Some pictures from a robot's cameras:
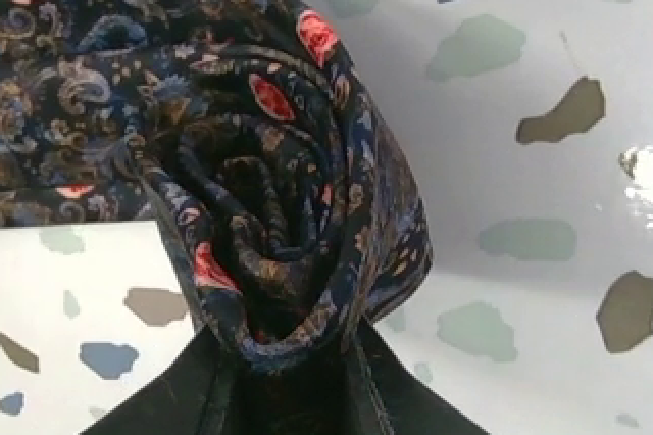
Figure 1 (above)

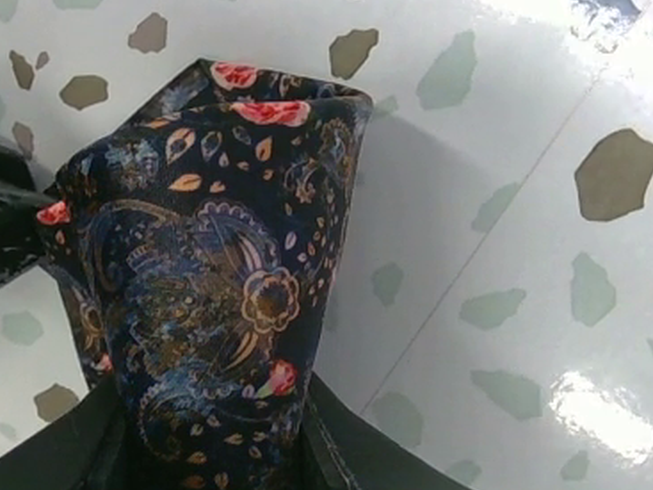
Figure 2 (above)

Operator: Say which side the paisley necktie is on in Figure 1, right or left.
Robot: left
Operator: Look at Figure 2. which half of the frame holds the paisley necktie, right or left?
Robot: left
